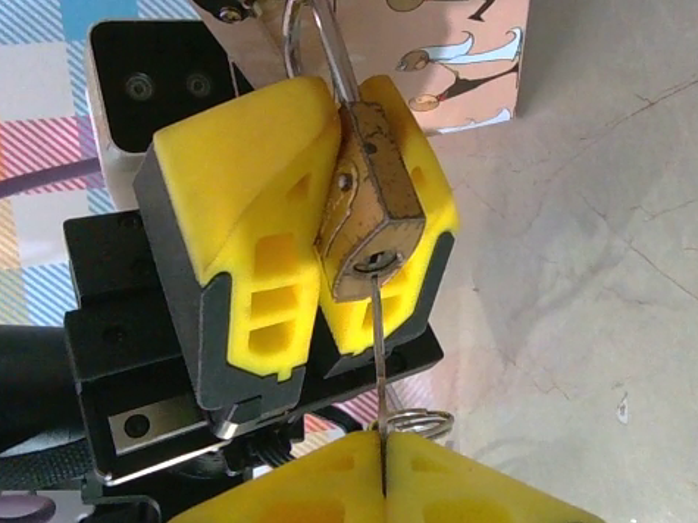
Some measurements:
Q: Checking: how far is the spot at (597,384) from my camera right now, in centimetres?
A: ~19.0 centimetres
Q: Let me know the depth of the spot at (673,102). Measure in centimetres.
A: ~13.6 centimetres
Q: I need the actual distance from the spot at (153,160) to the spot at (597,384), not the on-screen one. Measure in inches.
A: ~6.1 inches
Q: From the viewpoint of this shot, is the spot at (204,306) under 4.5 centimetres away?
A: no
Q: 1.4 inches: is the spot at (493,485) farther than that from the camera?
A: yes
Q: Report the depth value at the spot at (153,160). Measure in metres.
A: ~0.119 metres
